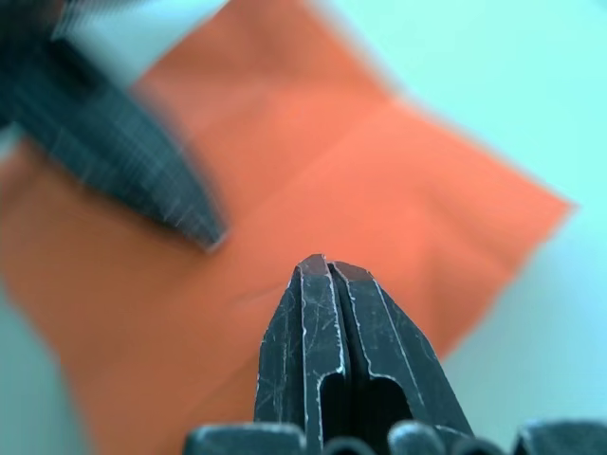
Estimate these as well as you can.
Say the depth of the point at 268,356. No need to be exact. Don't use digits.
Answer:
Sixty-four millimetres
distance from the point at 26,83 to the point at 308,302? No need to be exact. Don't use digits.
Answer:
Ninety-eight millimetres
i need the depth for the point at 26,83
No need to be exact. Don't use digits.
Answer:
One hundred millimetres
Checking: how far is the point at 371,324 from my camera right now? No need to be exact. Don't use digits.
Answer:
Sixty-seven millimetres
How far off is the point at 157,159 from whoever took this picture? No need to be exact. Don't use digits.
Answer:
One hundred nine millimetres
